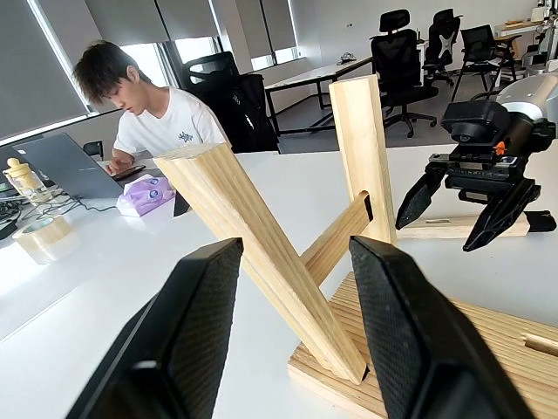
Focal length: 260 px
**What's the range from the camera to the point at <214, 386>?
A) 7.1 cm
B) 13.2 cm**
A

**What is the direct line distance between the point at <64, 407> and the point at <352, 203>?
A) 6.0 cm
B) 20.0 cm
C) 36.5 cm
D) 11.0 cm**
C

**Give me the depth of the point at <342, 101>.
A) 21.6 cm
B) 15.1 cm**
A

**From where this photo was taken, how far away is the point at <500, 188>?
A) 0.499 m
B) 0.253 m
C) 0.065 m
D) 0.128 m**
B

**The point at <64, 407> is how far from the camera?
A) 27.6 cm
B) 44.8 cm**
A

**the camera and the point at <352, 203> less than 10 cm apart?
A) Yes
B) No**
B

